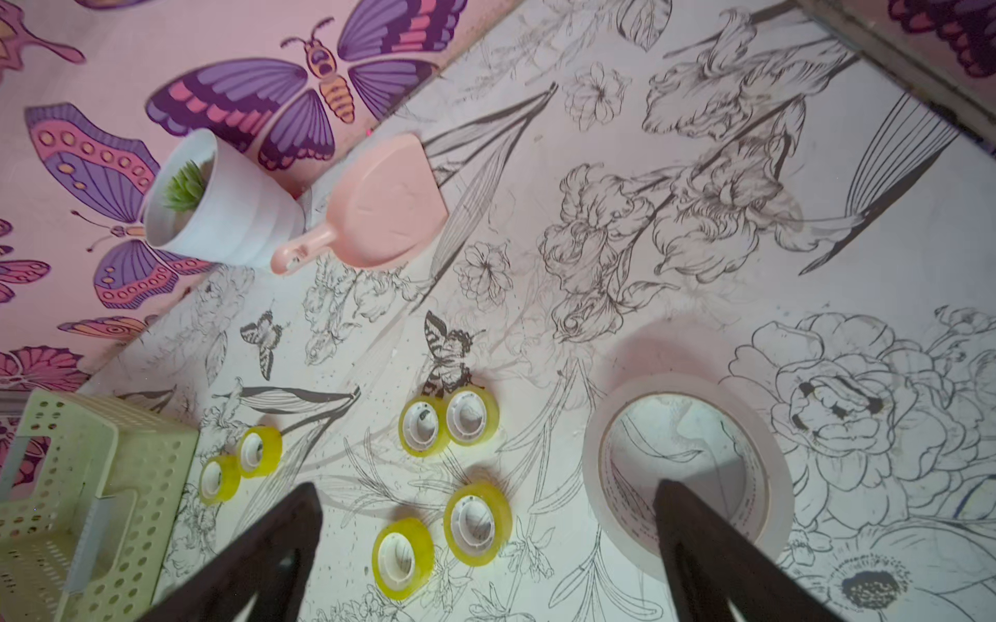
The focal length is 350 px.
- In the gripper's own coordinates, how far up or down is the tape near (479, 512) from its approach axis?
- 17 cm down.
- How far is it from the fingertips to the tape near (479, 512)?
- About 20 cm.
